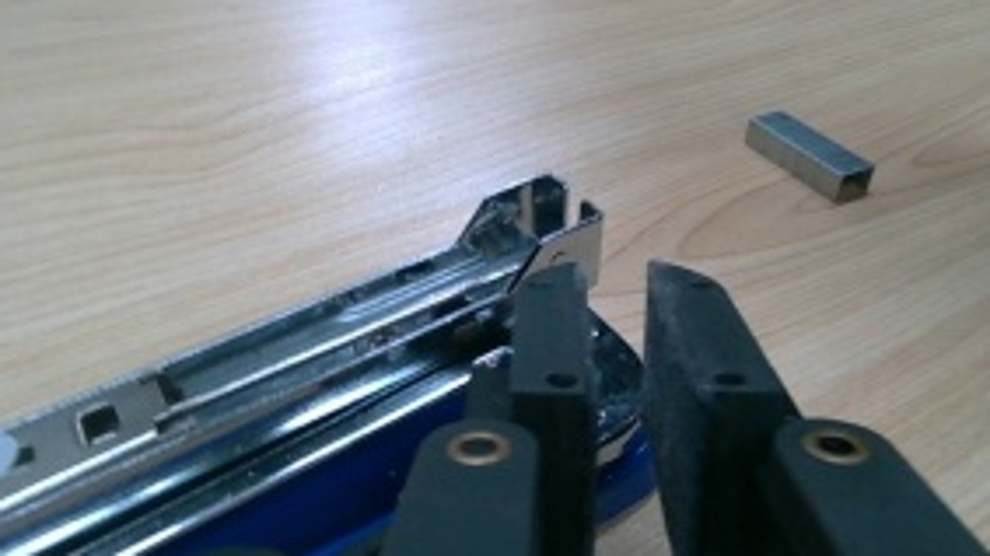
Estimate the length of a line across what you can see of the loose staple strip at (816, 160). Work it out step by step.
Physical size ≈ 3.8 cm
Opposite edges: (750, 120), (866, 191)
Size in pixels = sqrt((866 - 750)^2 + (191 - 120)^2) = 136 px
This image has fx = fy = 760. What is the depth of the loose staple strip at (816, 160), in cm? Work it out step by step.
Distance from the camera = focal length * physical size / size in pixels = 760 * 3.8 / 136 = 21.2 cm
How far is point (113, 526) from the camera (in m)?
0.089
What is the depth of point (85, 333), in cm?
14.9
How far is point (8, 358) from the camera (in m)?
0.143
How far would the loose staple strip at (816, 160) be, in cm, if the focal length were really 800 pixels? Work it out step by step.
Distance from the camera = focal length * physical size / size in pixels = 800 * 3.8 / 136 = 22.4 cm
